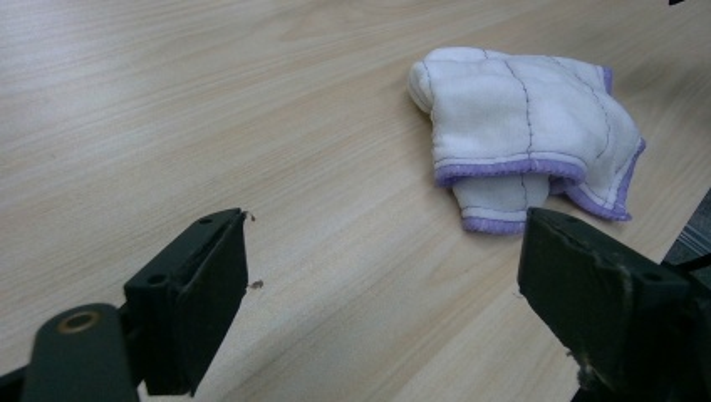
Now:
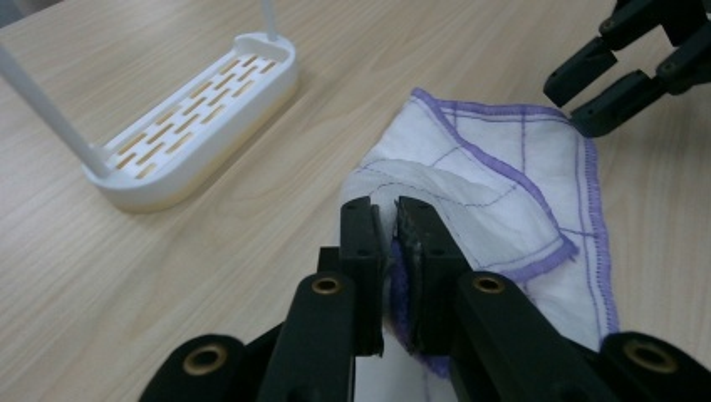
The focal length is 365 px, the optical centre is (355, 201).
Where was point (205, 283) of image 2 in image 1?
[336, 34]
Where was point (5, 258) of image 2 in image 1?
out of view
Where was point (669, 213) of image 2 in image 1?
[681, 121]
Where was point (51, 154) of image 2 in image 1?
out of view
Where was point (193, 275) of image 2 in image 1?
[328, 27]
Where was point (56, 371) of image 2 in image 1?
[227, 36]
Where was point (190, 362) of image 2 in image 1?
on the gripper
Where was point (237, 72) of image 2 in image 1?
out of view
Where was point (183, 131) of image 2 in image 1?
out of view
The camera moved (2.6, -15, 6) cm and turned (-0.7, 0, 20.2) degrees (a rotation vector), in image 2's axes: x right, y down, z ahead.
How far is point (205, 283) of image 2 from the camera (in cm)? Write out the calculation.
Match in image 1: (336, 34)
Lens distortion: small
Without the rotation = (336, 34) rotated by (0.7, 0, -20.2) degrees = (278, 46)
Disparity in y = 46 - 283 = -237 px
Pixels from centre = 46 - 201 = -155 px
Depth = (focal length * move down - pixels from centre * move ahead) / disparity = (365 * (-15) - (-155) * 6) / (-237) = (-5475 - (-930)) / (-237) = -4545 / (-237) = 19.2 cm
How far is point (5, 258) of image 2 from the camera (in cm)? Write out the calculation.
Match in image 1: out of view, so can't triangulate
Estimated depth ≈ 20.1 cm
